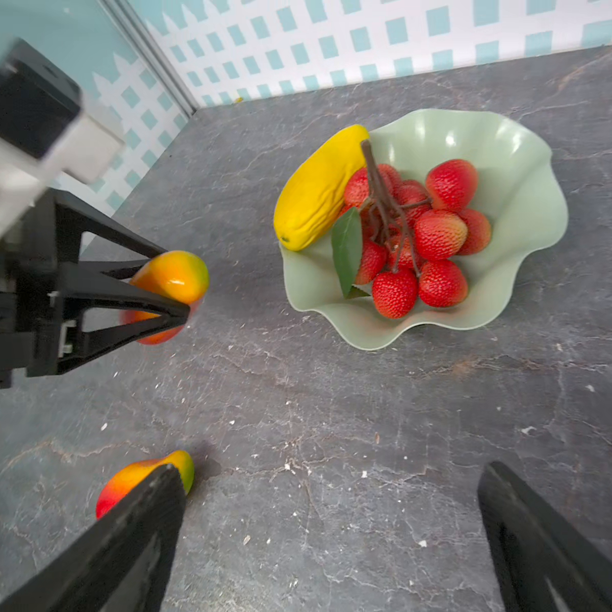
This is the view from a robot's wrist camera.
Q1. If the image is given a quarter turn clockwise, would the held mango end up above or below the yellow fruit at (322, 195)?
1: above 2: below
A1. 1

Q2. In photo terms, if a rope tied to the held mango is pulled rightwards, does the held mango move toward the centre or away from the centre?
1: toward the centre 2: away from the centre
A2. 1

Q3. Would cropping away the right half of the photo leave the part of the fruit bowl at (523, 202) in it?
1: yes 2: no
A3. 2

